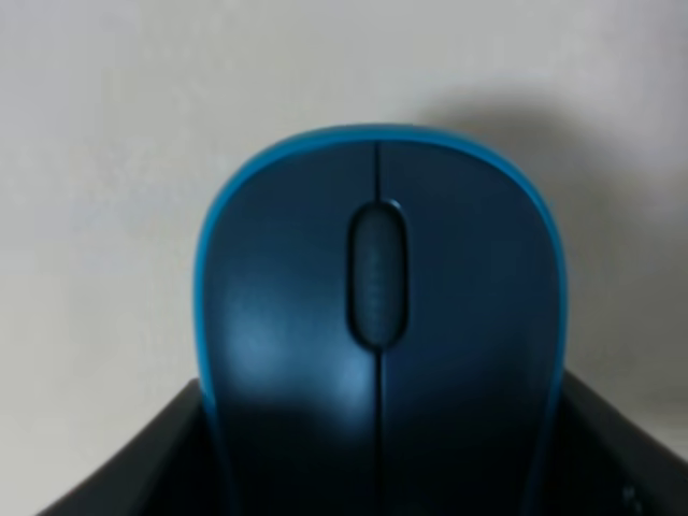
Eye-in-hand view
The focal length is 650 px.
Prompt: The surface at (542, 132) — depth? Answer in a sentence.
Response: In camera coordinates, the surface at (542, 132) has a depth of 160 mm.

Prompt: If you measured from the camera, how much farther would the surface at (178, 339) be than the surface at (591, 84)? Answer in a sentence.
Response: Relative to the surface at (591, 84), the surface at (178, 339) is further back by 27 mm.

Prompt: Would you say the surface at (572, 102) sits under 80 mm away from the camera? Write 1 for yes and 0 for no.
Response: 0

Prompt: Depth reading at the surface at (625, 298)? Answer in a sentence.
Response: The camera sees the surface at (625, 298) at a depth of 173 mm.

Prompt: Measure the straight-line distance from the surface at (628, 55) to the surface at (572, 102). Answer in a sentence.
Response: The Euclidean distance from the surface at (628, 55) to the surface at (572, 102) measures 16 mm.

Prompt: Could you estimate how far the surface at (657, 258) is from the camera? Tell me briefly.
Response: The camera depth at the surface at (657, 258) is 169 mm.

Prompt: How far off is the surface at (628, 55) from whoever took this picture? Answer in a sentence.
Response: From the viewpoint of this photo, the surface at (628, 55) is 153 mm away.

